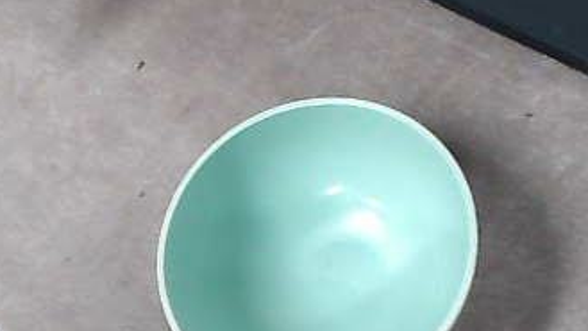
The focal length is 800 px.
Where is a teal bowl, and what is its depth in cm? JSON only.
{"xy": [319, 249], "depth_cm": 34.7}
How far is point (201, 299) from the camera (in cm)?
32.2
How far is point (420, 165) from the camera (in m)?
0.31
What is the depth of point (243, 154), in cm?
33.3
